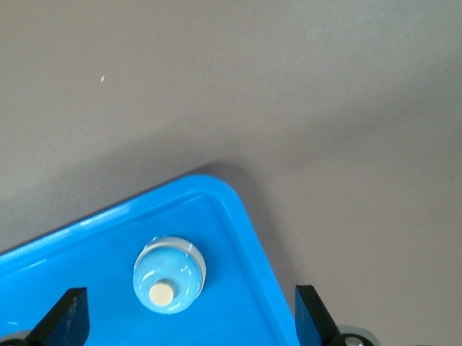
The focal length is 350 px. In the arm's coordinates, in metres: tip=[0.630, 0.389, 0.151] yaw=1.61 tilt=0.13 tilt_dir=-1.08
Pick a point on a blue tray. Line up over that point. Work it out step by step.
Blue tray: at (235, 335)
Going straight down, the gripper lands at: (219, 204)
Offset right in the picture: about 0.014 m
Offset up in the picture: about -0.129 m
Picture right, in the arm's axes = (cos(yaw), sin(yaw)) = (cos(1.61), sin(1.61)) = (-0.039, 0.999)
Picture up, in the arm's axes = (-sin(yaw), cos(yaw)) = (-0.999, -0.039)
Move = offset right * picture right + offset up * picture up = 0.014 * (-0.039, 0.999) + (-0.129) * (-0.999, -0.039) = (0.128, 0.019) m
New position = tip + move = (0.630, 0.389) + (0.128, 0.019) = (0.758, 0.408) m
Length of the move = sqrt(0.128^2 + 0.019^2) = 0.129 m
Already lined up (within 0.02 m)? 0.129 >= 0.02, so no
